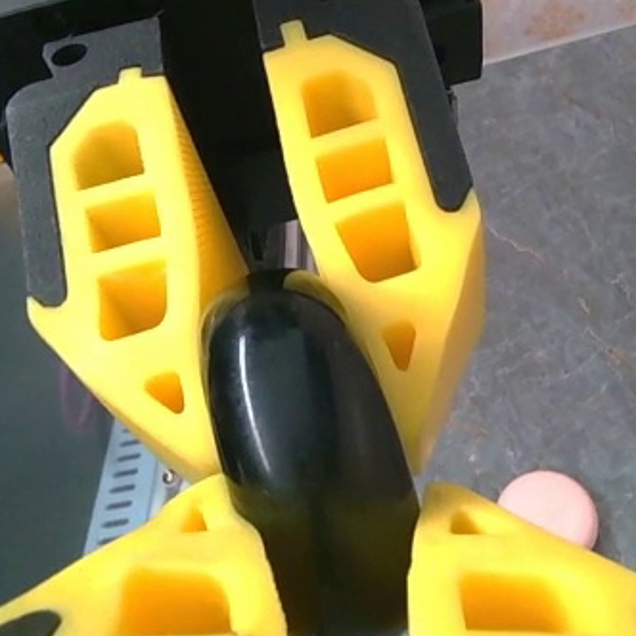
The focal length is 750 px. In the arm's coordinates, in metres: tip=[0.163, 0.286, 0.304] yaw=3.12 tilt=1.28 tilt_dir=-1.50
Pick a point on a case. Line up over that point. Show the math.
Case: pixel (309, 464)
Going straight down, the gripper lands at: (355, 528)
Error right in the picture ≈ 0.000 m
Error up in the picture ≈ -0.002 m
Picture right, in the arm's axes = (cos(yaw), sin(yaw)) = (cos(3.12), sin(3.12)) = (-1.000, 0.022)
Picture up, in the arm's axes = (-sin(yaw), cos(yaw)) = (-0.022, -1.000)
Move = error right × picture right + error up × picture up = 0.000 × (-1.000, 0.022) + (-0.002) × (-0.022, -1.000) = (0.000, 0.002) m
Target = tip + move = (0.163, 0.286) + (0.000, 0.002) = (0.163, 0.288) m
Length of the move = √(0.000² + 0.002²) = 0.002 m
Lined up before the move (within 0.02 m)? 0.002 < 0.02, so yes
